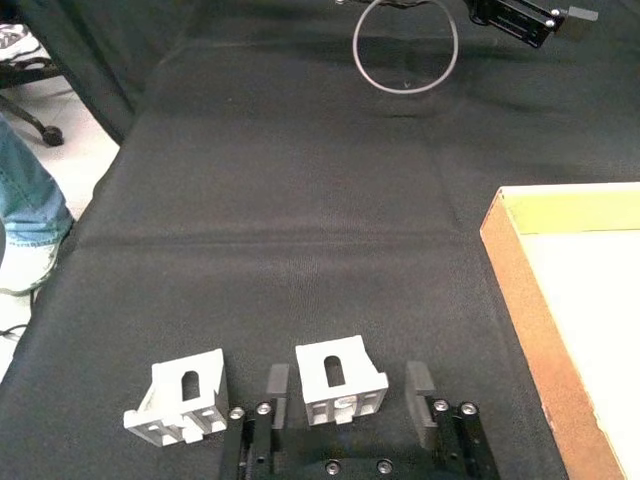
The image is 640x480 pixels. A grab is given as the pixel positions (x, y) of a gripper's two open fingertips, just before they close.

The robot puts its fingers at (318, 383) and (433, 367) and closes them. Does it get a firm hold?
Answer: No

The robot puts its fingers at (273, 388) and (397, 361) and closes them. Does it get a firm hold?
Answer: Yes

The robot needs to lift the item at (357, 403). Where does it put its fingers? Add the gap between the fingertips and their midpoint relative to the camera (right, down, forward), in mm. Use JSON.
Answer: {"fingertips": [[278, 385], [393, 365]], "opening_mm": 57, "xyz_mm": [9, 66, 192]}

